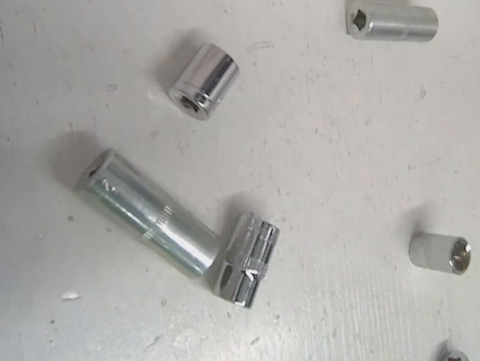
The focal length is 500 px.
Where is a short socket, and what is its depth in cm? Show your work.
Pixel: (438, 252)
Opposite edges: (409, 249), (471, 258)
Span in pixels = sqrt((471 - 409)^2 + (258 - 249)^2) = 63 px
True span ≈ 2.9 cm
Distance = focal length * true span / span in pixels = 500 * 2.9 / 63 = 23.0 cm
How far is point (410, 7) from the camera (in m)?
0.248
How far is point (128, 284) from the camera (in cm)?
17.0
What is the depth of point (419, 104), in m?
0.268
